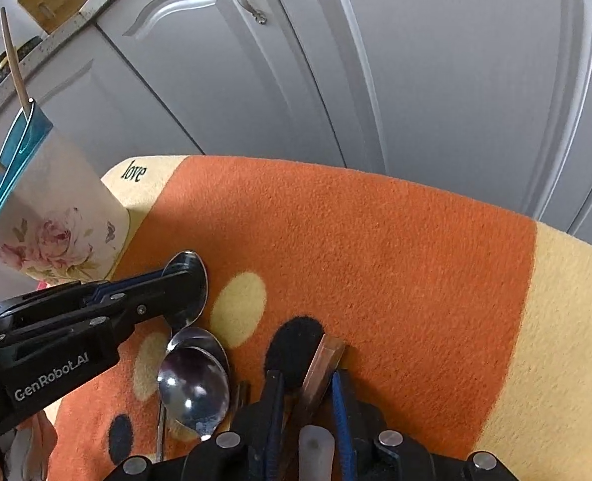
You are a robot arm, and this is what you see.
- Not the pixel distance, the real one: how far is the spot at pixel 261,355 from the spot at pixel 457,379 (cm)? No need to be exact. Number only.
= 9
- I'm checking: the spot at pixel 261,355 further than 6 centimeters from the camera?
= Yes.
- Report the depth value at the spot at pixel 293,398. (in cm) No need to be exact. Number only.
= 12
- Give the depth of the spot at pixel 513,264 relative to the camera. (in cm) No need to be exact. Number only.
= 12
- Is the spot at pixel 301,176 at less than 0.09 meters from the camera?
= No.
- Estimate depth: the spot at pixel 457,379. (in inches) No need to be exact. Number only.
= 4
